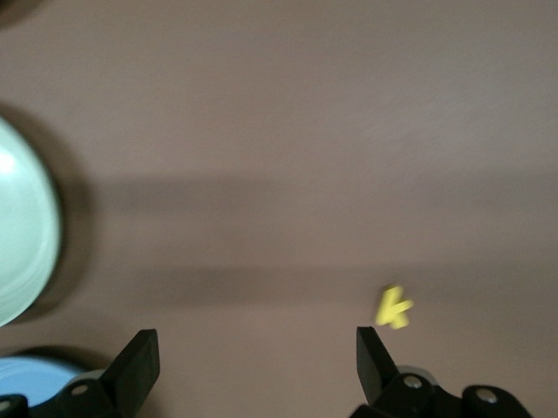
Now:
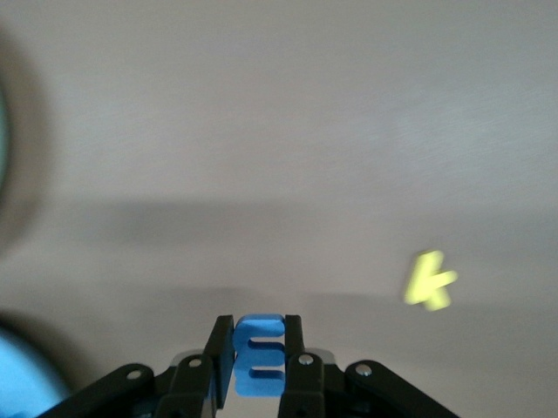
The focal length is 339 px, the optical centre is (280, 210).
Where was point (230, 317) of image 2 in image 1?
on the gripper
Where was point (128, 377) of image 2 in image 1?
on the gripper
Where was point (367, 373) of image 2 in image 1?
on the gripper
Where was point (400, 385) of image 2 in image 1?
on the gripper
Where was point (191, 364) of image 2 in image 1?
on the gripper
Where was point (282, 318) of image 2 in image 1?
on the gripper
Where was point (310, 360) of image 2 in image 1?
on the gripper
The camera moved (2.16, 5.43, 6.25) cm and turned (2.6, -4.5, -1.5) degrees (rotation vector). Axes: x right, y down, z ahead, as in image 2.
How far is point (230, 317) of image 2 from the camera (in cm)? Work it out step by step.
In image 1: it moves with the camera, so can't triangulate
Estimated depth ~ 15.6 cm
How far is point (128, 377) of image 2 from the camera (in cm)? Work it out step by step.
In image 1: it moves with the camera, so can't triangulate
Estimated depth ~ 10.6 cm
